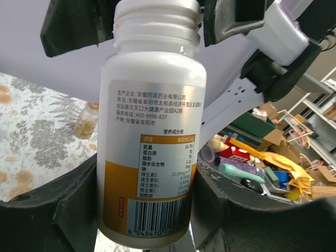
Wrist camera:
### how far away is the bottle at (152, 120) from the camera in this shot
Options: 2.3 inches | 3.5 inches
3.5 inches

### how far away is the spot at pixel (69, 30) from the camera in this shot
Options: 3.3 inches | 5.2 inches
5.2 inches

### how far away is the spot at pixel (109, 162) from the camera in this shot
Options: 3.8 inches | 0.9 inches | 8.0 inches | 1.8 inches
3.8 inches

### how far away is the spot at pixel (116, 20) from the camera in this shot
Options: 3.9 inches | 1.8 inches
3.9 inches

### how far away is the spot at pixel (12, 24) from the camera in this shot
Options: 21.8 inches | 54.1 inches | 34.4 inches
21.8 inches

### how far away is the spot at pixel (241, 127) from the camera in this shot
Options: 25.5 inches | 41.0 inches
41.0 inches

